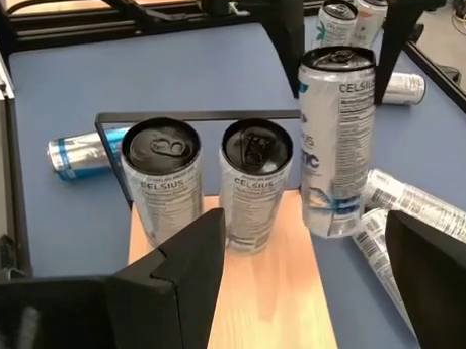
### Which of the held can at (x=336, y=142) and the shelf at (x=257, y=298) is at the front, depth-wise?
the held can

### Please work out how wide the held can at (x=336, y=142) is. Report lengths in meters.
0.051 m

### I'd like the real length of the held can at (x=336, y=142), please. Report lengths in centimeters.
15.5 cm

